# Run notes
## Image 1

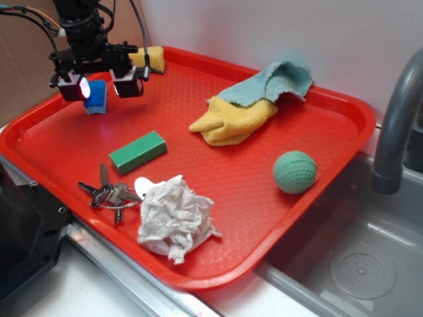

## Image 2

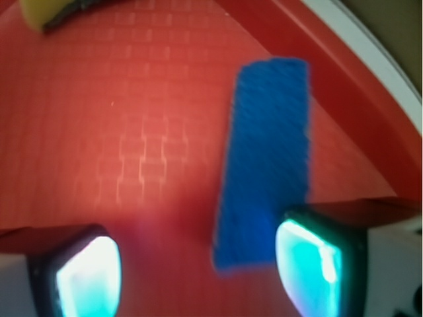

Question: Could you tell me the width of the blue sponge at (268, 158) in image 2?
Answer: 4 cm.

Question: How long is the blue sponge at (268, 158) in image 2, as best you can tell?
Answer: 10 cm.

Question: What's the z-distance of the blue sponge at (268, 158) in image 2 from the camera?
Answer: 10 cm.

